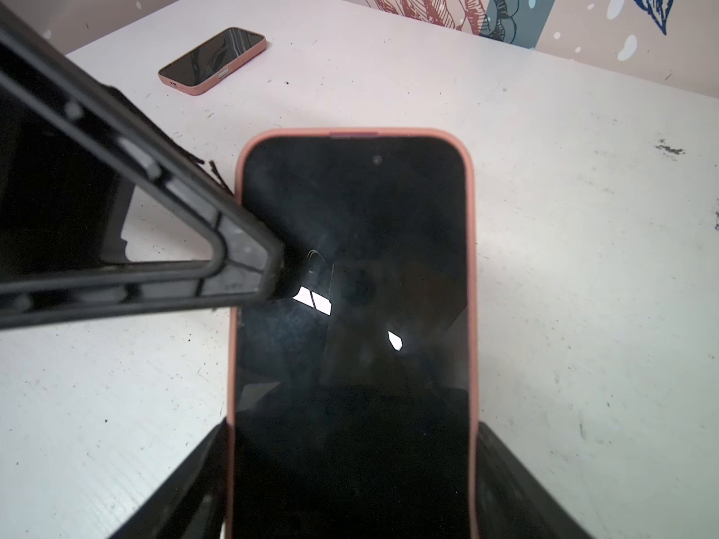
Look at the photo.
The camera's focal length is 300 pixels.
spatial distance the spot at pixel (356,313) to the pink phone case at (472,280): 3.6 cm.
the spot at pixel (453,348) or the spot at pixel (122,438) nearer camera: The spot at pixel (453,348).
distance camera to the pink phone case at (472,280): 9.1 cm.
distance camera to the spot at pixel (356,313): 9.0 cm.
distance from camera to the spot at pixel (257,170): 9.1 cm.
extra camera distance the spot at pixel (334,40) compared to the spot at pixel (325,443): 37.4 cm.
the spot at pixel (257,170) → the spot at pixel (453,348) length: 7.7 cm.
